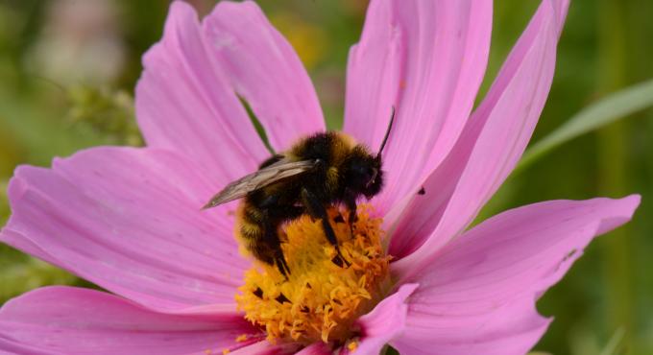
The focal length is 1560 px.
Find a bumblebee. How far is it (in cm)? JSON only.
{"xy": [303, 191], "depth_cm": 14.4}
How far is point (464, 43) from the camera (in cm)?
14.2
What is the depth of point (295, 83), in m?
0.161
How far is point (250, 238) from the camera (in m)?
0.147
